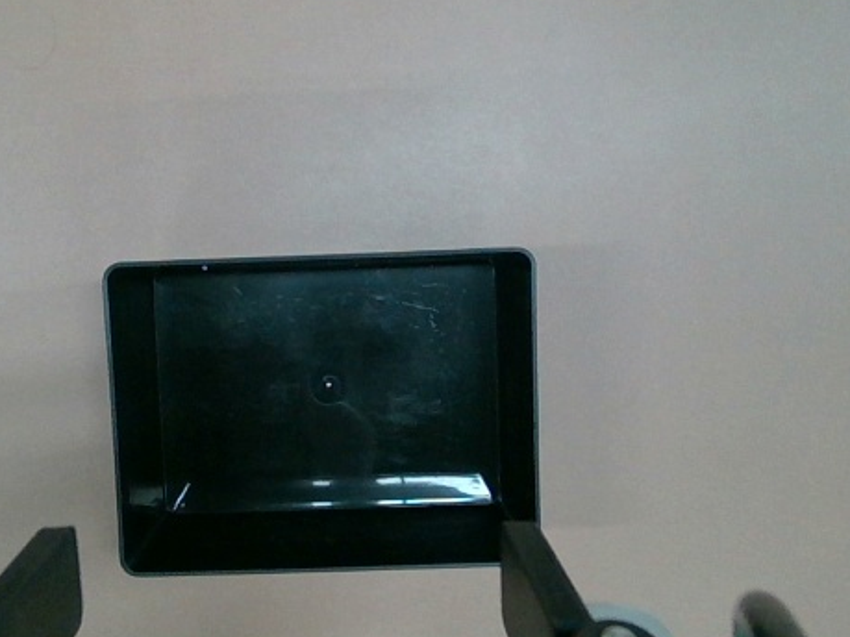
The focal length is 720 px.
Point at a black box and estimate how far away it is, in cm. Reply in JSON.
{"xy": [315, 267], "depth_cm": 60.7}
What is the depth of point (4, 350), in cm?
64.5
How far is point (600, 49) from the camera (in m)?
0.611
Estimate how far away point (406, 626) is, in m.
0.650
